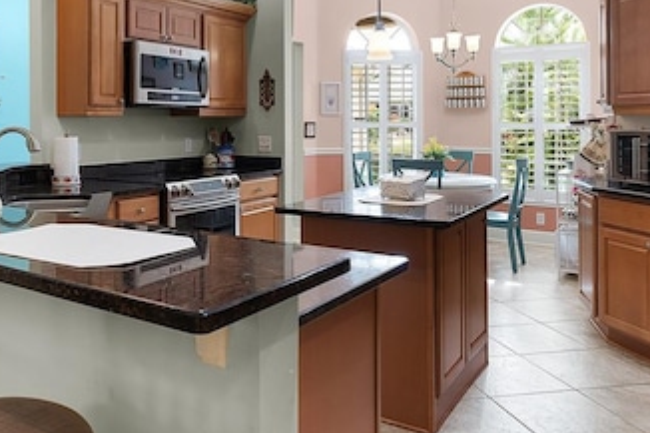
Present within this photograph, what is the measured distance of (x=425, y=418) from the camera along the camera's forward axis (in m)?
2.89

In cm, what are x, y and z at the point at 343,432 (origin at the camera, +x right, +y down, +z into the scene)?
(4, 55, 172)

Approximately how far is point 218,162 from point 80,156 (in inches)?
46.7

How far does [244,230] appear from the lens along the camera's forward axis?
469 centimetres

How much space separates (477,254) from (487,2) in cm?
454

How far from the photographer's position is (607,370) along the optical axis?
372cm

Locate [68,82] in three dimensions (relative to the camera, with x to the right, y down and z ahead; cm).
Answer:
(-163, -84, 370)

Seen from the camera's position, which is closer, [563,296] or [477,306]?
[477,306]

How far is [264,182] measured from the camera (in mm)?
4900

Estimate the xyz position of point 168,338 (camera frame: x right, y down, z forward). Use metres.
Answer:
(-0.34, 0.26, 1.35)

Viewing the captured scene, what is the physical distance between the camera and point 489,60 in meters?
7.02

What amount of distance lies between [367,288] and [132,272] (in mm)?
627

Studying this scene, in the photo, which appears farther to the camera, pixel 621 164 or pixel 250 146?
pixel 250 146

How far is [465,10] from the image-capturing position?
7046 millimetres

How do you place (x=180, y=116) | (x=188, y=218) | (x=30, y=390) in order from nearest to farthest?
1. (x=30, y=390)
2. (x=188, y=218)
3. (x=180, y=116)

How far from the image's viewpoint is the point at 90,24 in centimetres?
359

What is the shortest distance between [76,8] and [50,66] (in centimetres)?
41

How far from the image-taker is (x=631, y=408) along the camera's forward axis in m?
3.27

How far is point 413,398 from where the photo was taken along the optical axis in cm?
291

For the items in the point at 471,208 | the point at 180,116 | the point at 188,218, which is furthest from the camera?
the point at 180,116

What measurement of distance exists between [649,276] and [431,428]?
159 cm

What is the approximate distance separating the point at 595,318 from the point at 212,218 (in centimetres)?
248
